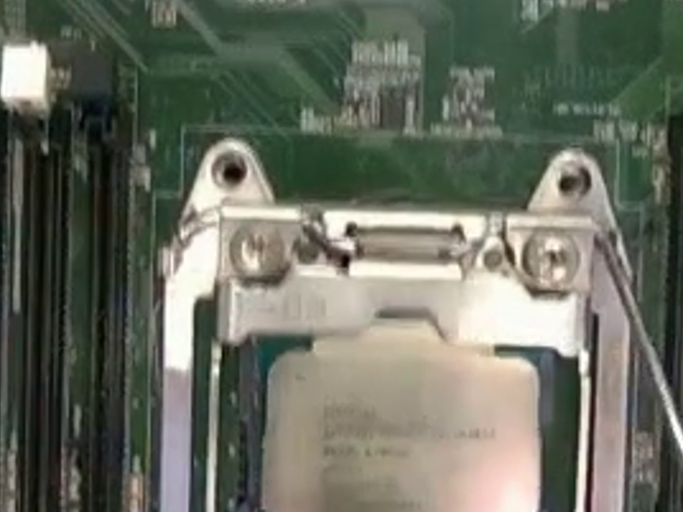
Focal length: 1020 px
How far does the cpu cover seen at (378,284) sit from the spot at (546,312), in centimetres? 3 centimetres.
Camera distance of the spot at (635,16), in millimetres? 166 millimetres.
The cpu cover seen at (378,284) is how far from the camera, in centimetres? 16 centimetres.
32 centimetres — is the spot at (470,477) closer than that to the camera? Yes.
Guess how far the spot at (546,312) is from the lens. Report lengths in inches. 6 inches.
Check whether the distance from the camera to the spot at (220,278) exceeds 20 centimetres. No.
